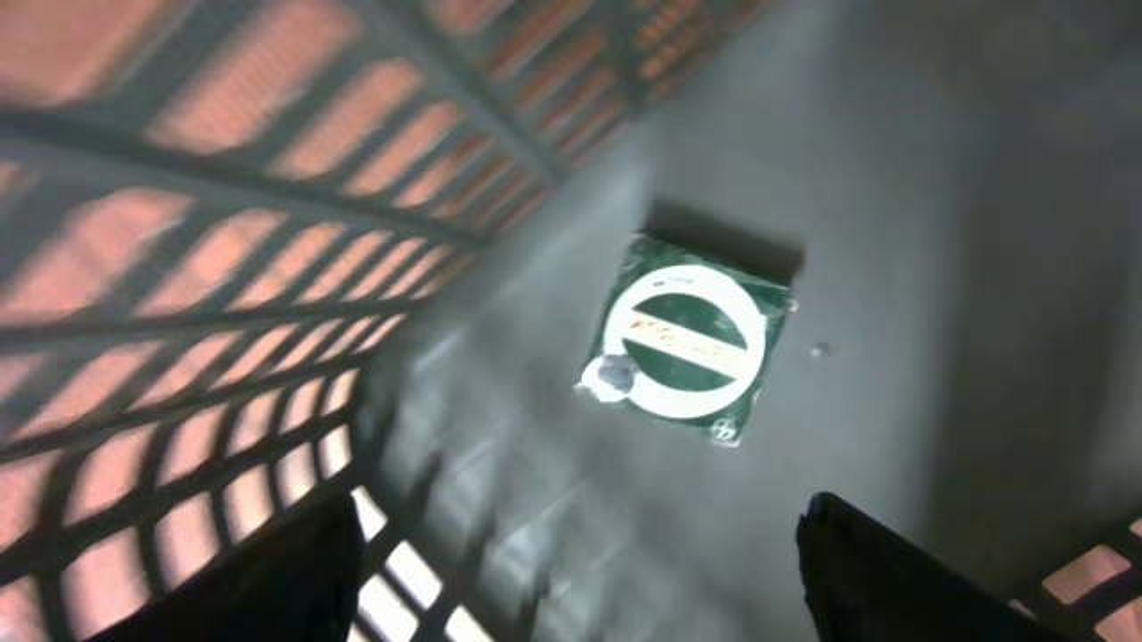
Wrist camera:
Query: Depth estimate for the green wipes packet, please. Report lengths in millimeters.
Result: 210 mm
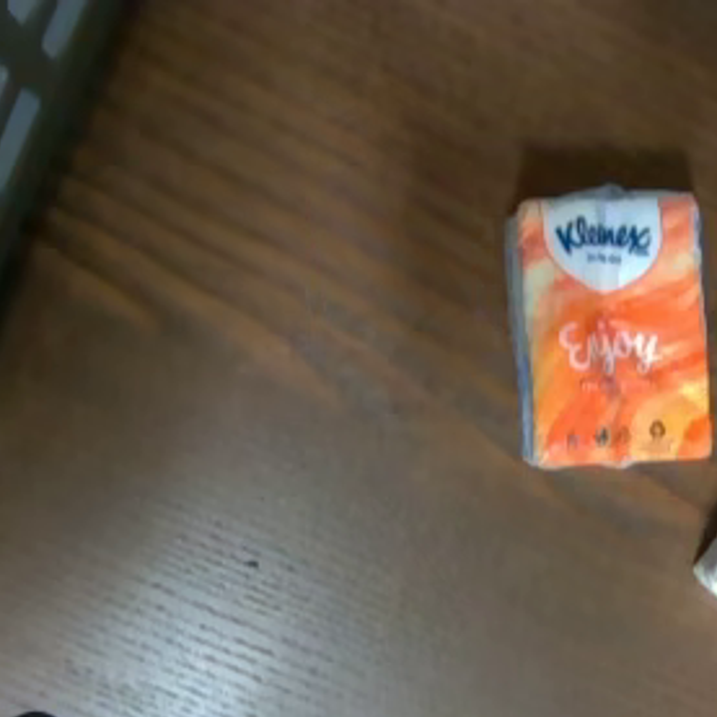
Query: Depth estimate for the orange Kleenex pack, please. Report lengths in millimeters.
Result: 230 mm
